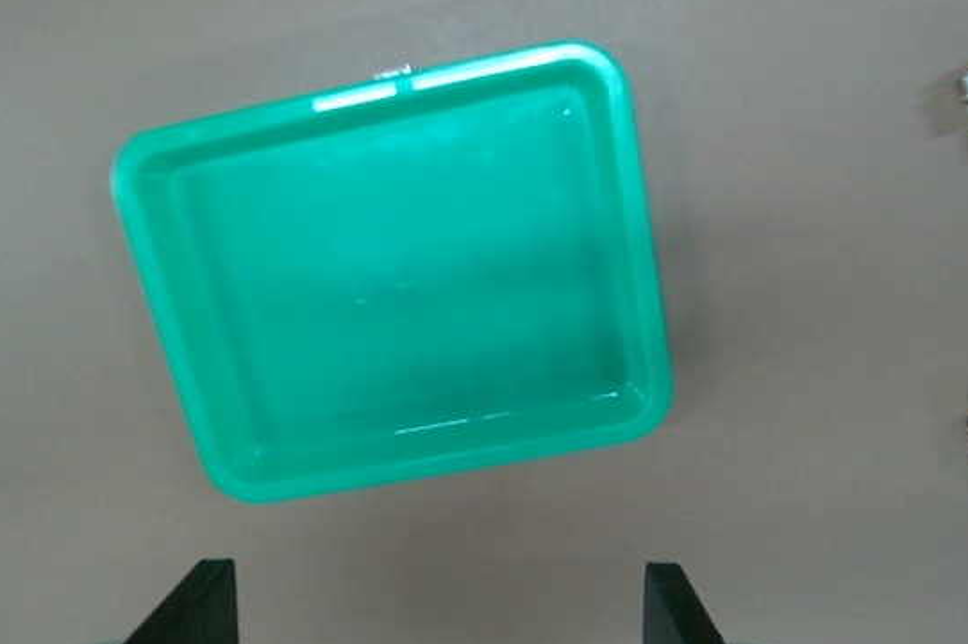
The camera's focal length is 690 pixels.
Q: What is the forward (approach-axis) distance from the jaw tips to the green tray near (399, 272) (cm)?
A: 32.7 cm
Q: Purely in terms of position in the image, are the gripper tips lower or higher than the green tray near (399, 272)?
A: lower
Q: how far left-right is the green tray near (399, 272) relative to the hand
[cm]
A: left: 5.1 cm
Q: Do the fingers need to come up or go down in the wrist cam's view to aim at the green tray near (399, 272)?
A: up
